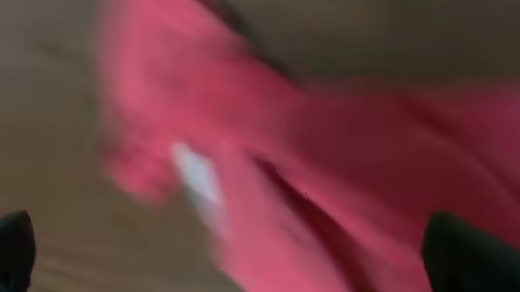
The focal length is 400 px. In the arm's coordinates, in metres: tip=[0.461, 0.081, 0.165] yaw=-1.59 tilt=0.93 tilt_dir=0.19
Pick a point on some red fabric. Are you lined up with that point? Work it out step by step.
Red fabric: pixel (346, 158)
Spot straight below the gripper: (301, 276)
Error right in the image ≈ 0.037 m
Error up in the image ≈ 0.072 m
Image right, in the arm's axes = (cos(yaw), sin(yaw)) = (cos(-1.59), sin(-1.59)) = (-0.019, -1.000)
Image up, in the arm's axes = (-sin(yaw), cos(yaw)) = (1.000, -0.019)
Move = error right * image right + error up * image up = 0.037 * (-0.019, -1.000) + 0.072 * (1.000, -0.019) = (0.071, -0.038) m
Target = tip + move = (0.461, 0.081) + (0.071, -0.038) = (0.532, 0.043) m
Distance to move = sqrt(0.071^2 + (-0.038)^2) = 0.081 m
Lined up (within 0.02 m)? 0.081 >= 0.02, so no
